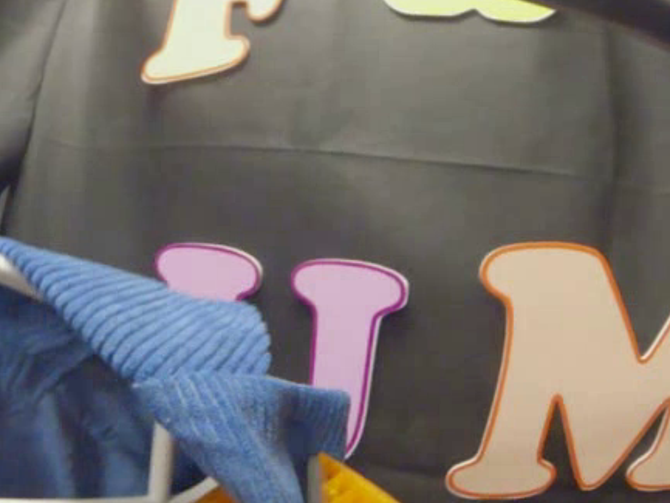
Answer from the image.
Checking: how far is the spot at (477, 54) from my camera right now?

52.9 centimetres.

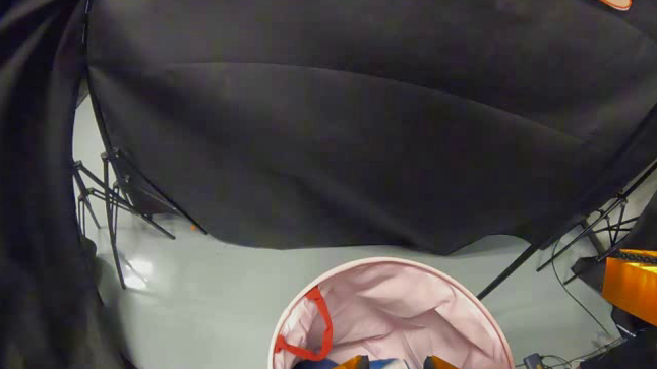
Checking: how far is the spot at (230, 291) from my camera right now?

85.4 centimetres.

